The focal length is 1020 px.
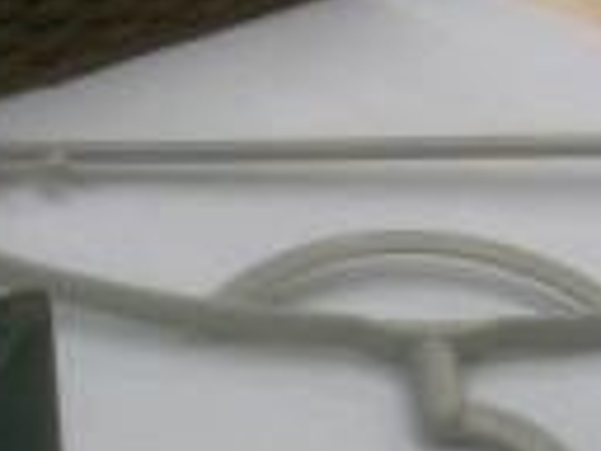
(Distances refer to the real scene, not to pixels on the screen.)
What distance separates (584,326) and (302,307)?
0.08m

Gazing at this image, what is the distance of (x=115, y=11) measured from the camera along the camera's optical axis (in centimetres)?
41.5

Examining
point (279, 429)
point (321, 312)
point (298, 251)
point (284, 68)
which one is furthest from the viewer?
point (284, 68)

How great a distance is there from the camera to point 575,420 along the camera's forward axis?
0.26m

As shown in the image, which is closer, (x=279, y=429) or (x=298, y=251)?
(x=279, y=429)

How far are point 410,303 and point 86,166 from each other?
0.13 m

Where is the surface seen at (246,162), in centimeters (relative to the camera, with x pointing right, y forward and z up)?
(-1.9, 36.3, 2.2)

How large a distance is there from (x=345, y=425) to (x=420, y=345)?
0.103 feet

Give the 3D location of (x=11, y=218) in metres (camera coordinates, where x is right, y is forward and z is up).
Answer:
(-0.091, 0.326, 0.002)

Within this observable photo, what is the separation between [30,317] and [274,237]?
233 mm

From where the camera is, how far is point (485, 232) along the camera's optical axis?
331mm

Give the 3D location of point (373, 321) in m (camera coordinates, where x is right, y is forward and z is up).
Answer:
(0.020, 0.275, -0.026)

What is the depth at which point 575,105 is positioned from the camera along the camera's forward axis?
0.41m

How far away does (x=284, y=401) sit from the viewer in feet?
0.85

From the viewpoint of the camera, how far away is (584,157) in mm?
377

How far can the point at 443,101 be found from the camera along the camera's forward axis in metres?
0.41

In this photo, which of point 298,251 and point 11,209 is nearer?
point 298,251

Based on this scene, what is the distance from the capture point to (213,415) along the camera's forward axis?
254 mm

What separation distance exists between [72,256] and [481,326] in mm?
125

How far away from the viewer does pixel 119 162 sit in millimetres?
351

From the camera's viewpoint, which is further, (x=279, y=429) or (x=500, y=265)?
(x=500, y=265)

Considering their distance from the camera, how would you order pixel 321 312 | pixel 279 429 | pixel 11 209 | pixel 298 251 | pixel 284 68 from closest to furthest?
pixel 279 429 < pixel 321 312 < pixel 298 251 < pixel 11 209 < pixel 284 68

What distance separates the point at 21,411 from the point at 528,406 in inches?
7.65
